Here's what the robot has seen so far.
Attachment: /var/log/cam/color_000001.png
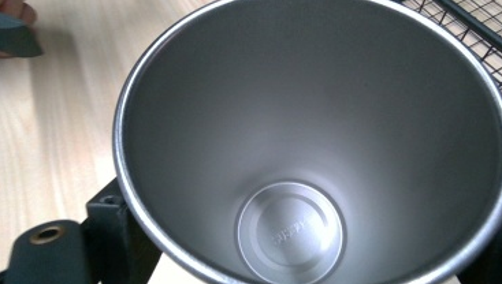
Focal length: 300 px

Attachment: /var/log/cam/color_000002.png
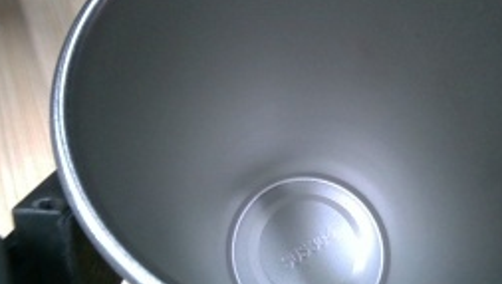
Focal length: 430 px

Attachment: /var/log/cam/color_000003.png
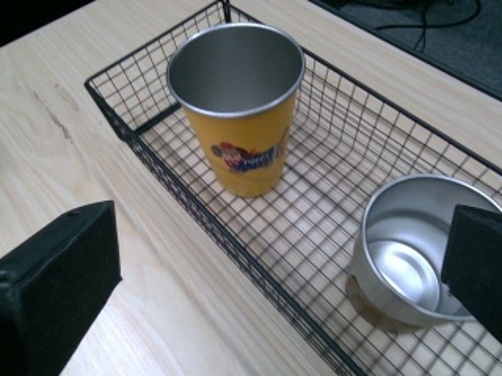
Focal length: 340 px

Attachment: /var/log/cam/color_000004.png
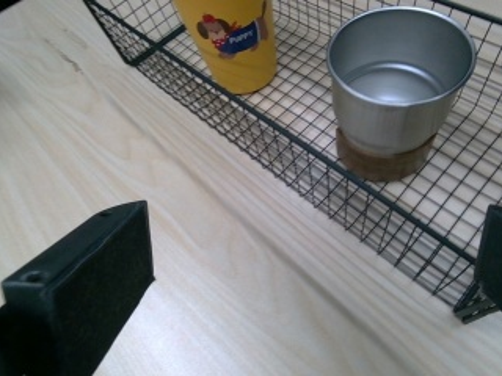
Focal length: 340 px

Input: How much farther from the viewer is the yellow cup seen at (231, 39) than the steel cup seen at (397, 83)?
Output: Something like 3.5 cm.
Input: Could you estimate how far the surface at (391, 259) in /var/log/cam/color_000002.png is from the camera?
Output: 11.6 cm from the camera.
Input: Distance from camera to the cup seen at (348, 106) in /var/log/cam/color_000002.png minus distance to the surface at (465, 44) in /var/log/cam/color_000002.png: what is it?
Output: The cup seen at (348, 106) in /var/log/cam/color_000002.png is farther by 3.6 cm.
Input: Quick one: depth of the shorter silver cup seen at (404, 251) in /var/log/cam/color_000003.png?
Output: It's roughly 25.2 cm from the lens.
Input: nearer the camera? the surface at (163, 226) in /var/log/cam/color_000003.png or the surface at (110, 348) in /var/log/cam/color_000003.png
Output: Closer: the surface at (110, 348) in /var/log/cam/color_000003.png
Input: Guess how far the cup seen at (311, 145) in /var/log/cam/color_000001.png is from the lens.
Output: I'd say 12.1 cm.
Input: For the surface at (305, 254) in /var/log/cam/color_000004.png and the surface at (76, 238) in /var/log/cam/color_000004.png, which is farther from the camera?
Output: Probably the surface at (305, 254) in /var/log/cam/color_000004.png.
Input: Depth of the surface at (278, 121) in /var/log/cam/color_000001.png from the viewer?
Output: 10.8 cm or so.
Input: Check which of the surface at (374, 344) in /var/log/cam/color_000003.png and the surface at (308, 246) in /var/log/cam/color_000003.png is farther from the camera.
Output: I think the surface at (308, 246) in /var/log/cam/color_000003.png.
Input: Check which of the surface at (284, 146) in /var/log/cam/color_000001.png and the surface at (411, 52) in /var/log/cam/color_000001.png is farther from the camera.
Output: The surface at (284, 146) in /var/log/cam/color_000001.png is the more distant one.
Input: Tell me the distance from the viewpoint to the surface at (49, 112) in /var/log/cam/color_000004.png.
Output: It's roughly 35.4 cm from the lens.
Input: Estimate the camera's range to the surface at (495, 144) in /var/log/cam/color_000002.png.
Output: 7.4 cm, roughly.
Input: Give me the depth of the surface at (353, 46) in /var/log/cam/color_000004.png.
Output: About 21.0 cm.
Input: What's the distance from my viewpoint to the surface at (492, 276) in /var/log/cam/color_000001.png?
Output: 6.1 cm, roughly.
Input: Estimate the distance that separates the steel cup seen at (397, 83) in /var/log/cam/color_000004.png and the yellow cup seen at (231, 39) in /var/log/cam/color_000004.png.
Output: It comes to 12.3 cm.
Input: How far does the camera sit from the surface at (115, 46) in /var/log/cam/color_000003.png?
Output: 40.7 cm from the camera.
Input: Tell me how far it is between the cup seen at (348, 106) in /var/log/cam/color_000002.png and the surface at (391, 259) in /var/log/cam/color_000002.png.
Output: 4.3 cm or so.
